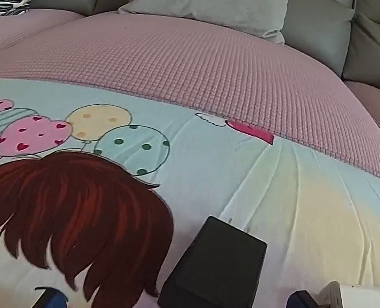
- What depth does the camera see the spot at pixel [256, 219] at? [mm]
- 183 millimetres.
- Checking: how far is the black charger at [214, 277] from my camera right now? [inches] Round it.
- Roughly 5 inches.
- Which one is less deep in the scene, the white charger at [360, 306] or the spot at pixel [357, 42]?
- The white charger at [360, 306] is nearer.
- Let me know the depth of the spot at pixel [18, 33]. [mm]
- Close to 506 millimetres.
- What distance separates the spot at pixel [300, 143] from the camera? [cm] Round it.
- Approximately 29 centimetres.
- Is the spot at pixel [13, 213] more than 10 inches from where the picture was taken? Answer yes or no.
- No.
